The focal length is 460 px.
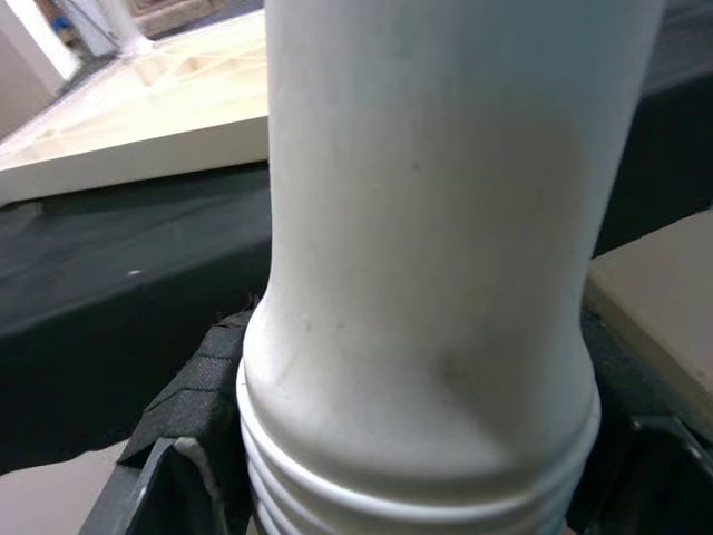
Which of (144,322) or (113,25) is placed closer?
(144,322)

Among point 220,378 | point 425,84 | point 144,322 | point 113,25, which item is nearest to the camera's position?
point 425,84

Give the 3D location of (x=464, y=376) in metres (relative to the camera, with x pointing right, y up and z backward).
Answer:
(0.013, -0.013, -0.055)

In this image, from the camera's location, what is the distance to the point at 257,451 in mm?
61

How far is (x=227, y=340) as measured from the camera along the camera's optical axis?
78 mm

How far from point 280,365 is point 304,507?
0.018m

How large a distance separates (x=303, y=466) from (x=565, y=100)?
51mm

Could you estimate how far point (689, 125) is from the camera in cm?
21.9

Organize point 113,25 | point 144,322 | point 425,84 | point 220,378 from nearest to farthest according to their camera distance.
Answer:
point 425,84
point 220,378
point 144,322
point 113,25

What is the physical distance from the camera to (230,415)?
2.59 inches

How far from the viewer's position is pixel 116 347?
0.231 meters

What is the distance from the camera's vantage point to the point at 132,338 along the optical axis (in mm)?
230

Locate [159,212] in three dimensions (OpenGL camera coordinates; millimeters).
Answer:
(-127, 34, -292)

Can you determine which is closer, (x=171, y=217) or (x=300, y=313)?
(x=300, y=313)

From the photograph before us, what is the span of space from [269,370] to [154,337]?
0.637 ft

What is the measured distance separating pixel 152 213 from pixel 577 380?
0.288 m

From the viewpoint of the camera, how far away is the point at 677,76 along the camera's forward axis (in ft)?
0.753

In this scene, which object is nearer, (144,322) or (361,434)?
(361,434)

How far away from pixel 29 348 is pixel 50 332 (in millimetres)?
12

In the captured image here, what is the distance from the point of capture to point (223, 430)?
0.210 feet

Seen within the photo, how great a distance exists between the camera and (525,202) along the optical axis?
0.050 m

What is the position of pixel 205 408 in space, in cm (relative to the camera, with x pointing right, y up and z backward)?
(-2.2, -2.0, -6.4)
